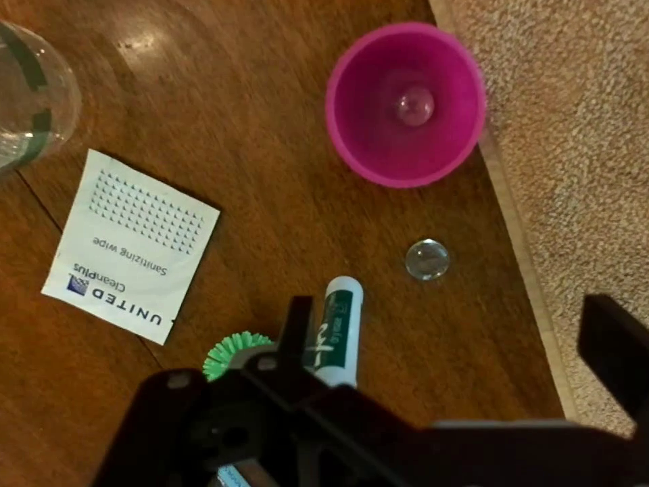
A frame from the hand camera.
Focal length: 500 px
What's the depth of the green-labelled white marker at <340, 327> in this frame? 19.5 cm.
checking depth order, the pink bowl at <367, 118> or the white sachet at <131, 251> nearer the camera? The pink bowl.
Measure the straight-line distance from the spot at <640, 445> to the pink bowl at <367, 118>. 15.9 cm.
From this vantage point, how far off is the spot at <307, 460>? 9.6 cm.
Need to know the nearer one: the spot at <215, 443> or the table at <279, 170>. The spot at <215, 443>.
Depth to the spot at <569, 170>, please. 21.3 cm.
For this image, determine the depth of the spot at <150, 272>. 24.9 cm.
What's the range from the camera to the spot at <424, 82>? 20.7 cm.
